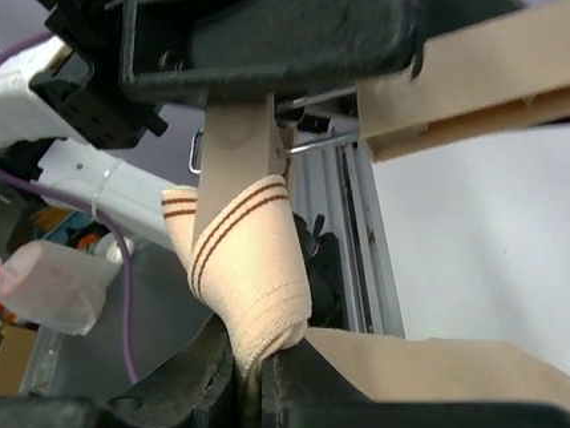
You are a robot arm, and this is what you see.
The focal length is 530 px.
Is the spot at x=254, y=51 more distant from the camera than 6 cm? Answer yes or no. yes
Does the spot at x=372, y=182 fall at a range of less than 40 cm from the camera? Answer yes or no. no
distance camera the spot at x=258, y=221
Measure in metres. 0.116 m
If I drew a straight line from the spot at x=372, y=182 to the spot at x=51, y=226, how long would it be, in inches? 85.7 in
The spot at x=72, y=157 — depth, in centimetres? 47.6 cm
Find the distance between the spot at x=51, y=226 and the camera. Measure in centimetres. 244.2 cm
